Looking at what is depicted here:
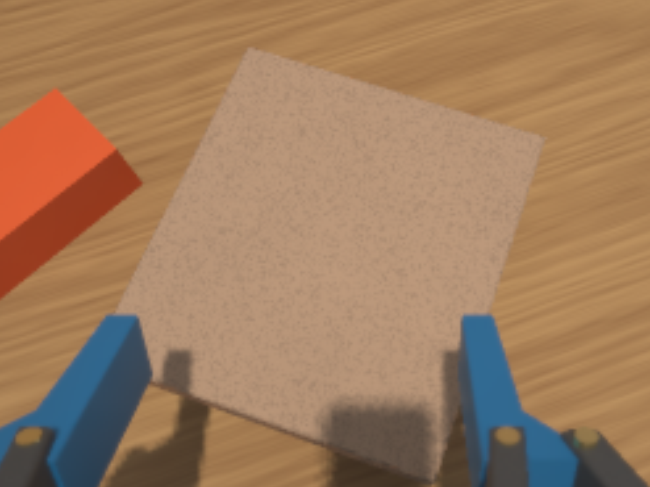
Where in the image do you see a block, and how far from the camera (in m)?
(17, 198), 0.259 m

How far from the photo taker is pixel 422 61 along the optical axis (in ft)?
0.983

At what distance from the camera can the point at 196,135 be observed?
0.296 m

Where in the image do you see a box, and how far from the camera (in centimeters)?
(332,259), 23.4 centimeters

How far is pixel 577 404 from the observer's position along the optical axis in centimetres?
23.6

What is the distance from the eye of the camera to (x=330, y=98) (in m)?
0.259

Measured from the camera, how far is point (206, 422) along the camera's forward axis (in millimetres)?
248

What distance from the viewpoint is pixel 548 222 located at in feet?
0.868

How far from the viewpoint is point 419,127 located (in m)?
0.251

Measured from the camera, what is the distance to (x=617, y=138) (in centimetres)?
27.6
